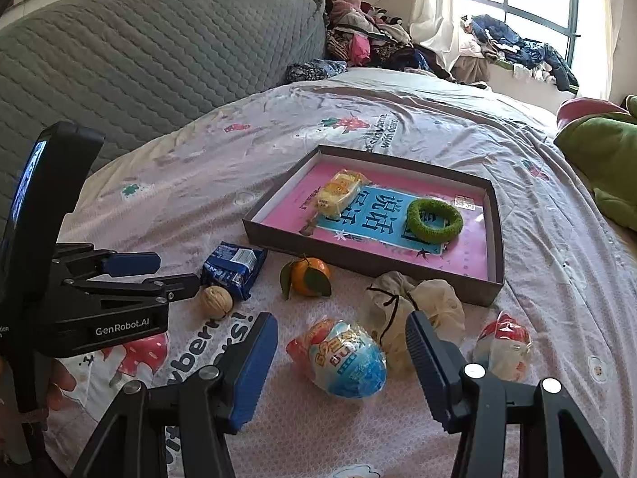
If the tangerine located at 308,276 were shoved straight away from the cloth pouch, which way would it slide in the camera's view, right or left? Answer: Left
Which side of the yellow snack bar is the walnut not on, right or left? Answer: Right
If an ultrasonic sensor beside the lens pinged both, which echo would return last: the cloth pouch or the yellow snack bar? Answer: The yellow snack bar
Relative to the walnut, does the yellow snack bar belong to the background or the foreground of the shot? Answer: The background
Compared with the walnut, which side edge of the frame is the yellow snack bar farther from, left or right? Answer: Left
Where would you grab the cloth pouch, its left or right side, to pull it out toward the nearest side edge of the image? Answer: Right
